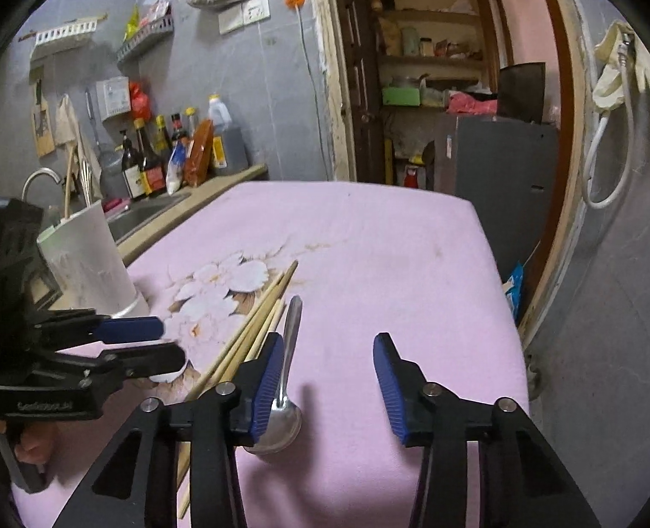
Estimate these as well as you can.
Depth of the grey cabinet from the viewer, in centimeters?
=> 78.9
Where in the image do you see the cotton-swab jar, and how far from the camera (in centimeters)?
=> Cotton-swab jar not visible
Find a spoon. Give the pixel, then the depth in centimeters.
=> <292, 328>, 19.5 cm
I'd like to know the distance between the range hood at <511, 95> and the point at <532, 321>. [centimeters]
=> No range hood visible
